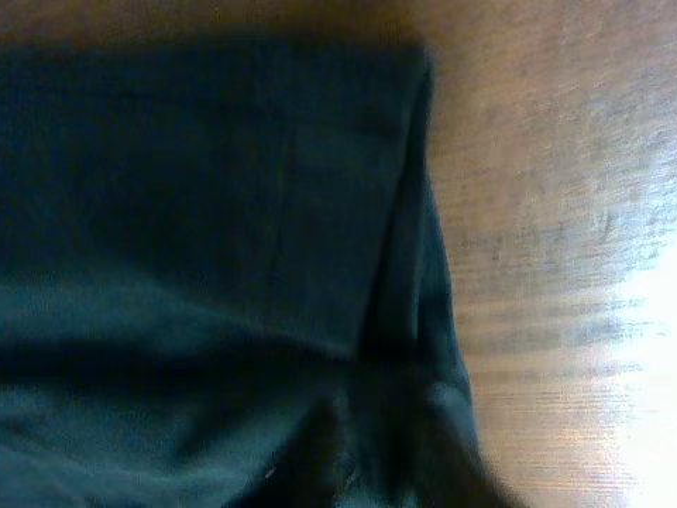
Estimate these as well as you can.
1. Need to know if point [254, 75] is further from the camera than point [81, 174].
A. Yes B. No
B. No
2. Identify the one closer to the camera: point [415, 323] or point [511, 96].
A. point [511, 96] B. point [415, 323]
A. point [511, 96]
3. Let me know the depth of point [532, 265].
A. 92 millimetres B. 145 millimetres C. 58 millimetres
A. 92 millimetres
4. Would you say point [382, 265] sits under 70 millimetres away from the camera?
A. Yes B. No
B. No
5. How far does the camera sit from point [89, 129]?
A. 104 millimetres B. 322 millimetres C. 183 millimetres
A. 104 millimetres
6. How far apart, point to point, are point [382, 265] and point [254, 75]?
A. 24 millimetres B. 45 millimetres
B. 45 millimetres
